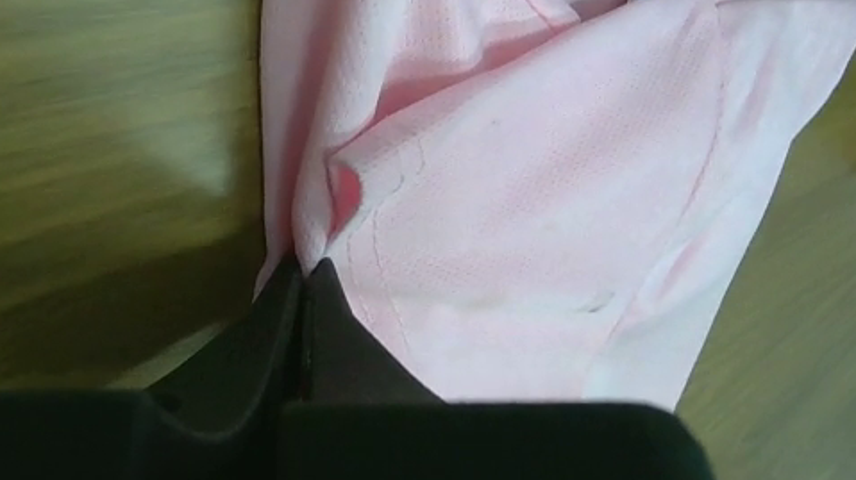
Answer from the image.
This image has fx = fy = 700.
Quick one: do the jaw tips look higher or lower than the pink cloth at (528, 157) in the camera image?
In the camera image, the jaw tips appear lower than the pink cloth at (528, 157).

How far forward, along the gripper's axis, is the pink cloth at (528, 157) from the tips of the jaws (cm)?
3.7 cm from the fingertips.

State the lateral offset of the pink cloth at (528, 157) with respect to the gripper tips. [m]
Approximately 0.055 m right.

